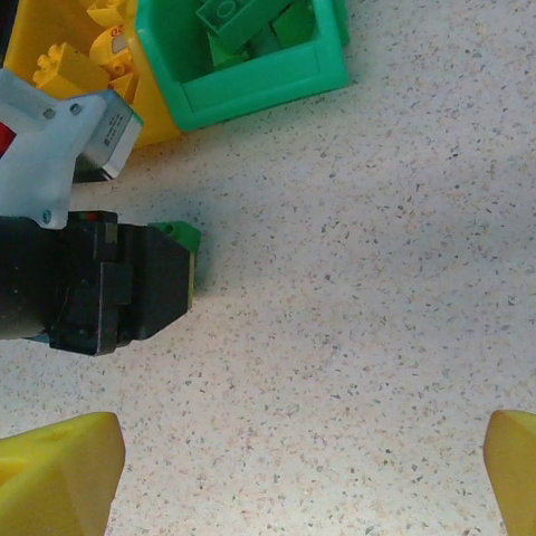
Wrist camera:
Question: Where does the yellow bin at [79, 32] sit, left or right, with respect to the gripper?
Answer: Left for the yellow bin at [79, 32].

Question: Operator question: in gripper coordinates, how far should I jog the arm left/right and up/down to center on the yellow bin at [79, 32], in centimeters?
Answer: It's 19.1 centimeters to the left and 9.3 centimeters up.

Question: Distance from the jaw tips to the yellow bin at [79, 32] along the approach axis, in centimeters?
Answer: Close to 36.0 centimeters.

